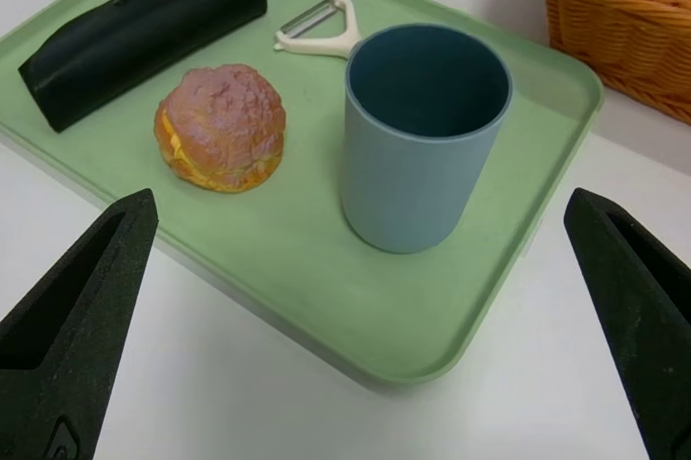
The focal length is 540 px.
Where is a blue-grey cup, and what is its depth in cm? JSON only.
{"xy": [427, 78], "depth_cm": 26.6}
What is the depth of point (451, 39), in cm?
24.5
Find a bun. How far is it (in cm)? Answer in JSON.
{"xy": [221, 116], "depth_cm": 28.6}
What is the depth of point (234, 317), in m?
0.29
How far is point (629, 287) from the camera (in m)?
0.09
